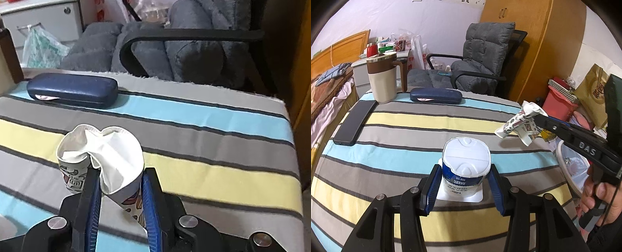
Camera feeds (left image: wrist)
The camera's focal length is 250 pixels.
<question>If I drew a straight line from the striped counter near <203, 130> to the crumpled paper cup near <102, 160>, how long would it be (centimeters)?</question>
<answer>about 20.0 cm</answer>
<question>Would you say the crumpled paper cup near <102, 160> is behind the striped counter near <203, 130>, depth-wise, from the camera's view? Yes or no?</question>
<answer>no</answer>
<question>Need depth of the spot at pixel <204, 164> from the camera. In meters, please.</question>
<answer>about 0.265 m</answer>
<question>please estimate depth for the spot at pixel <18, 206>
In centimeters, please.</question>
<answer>about 21.7 cm</answer>
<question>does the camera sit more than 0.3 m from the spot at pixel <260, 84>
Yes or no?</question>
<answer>yes</answer>
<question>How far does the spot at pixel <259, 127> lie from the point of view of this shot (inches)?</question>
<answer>about 12.1 in</answer>
